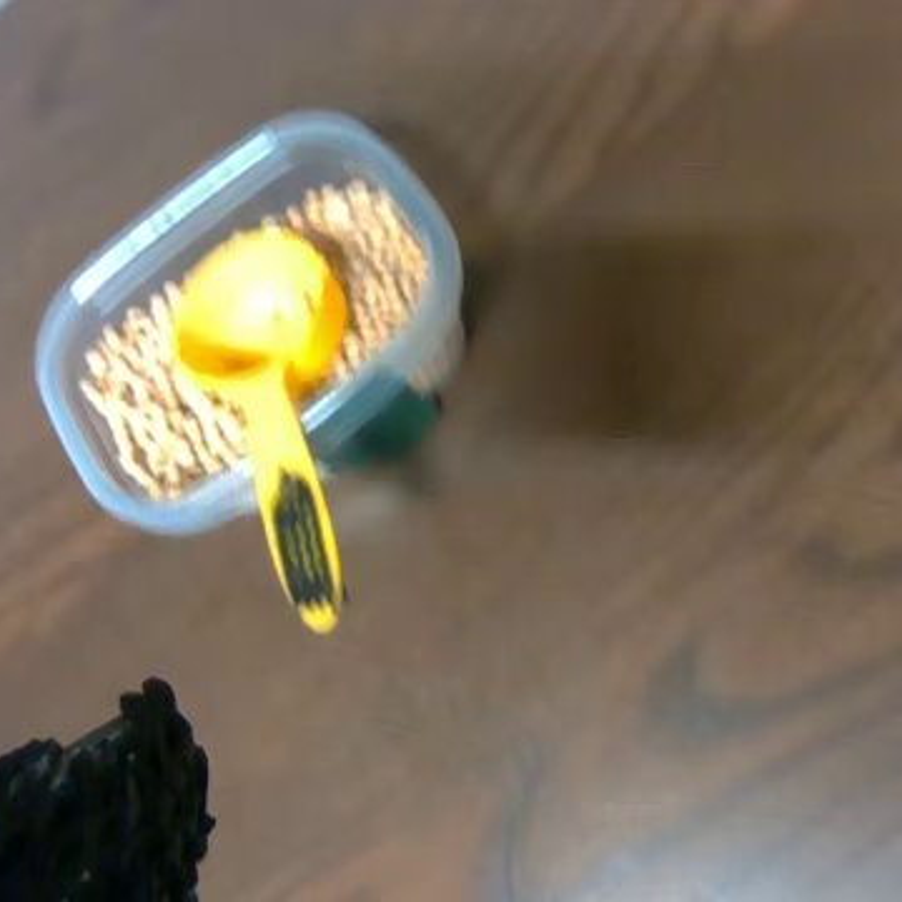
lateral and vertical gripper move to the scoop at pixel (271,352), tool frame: Left: 11.7cm and down: 2.5cm
